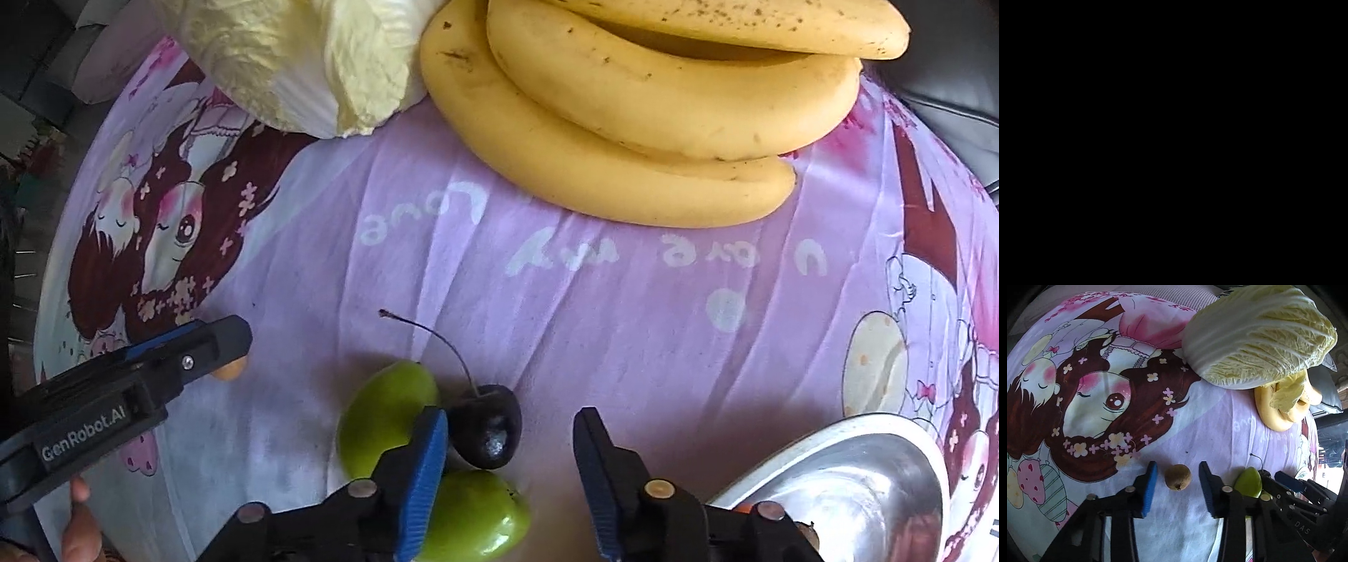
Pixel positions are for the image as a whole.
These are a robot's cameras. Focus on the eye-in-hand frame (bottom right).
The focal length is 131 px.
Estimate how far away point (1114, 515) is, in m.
0.053
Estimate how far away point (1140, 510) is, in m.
0.065
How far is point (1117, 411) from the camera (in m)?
0.123
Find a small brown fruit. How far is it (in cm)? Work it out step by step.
Location: (1177, 480)
Edge pixels: (1164, 481), (1191, 474)
Span in the image = sqrt((1191 - 1164)**2 + (481 - 474)**2) = 28 px
Actual span ~ 2.6 cm
Depth = focal length * actual span / span in the image = 131 * 2.6 / 28 = 12.2 cm
